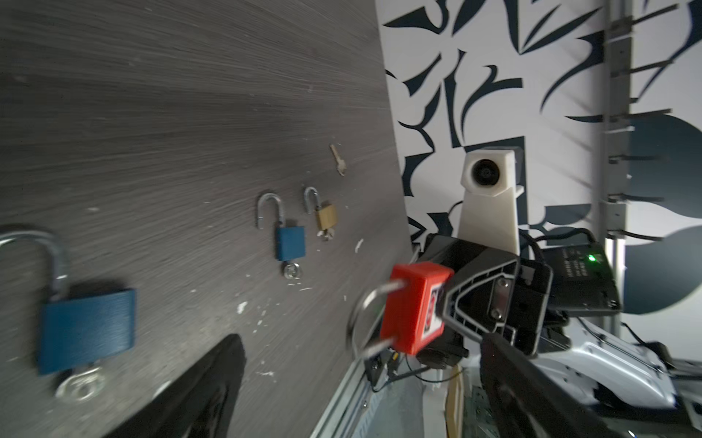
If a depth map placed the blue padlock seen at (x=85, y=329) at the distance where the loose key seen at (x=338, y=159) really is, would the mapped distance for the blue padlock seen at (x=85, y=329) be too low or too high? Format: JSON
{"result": "too high"}
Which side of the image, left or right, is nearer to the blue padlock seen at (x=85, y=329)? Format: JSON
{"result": "left"}
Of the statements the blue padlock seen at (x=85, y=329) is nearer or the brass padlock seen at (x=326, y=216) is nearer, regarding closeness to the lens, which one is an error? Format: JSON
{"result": "the brass padlock is nearer"}
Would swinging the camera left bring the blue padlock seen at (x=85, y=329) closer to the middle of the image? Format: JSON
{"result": "yes"}
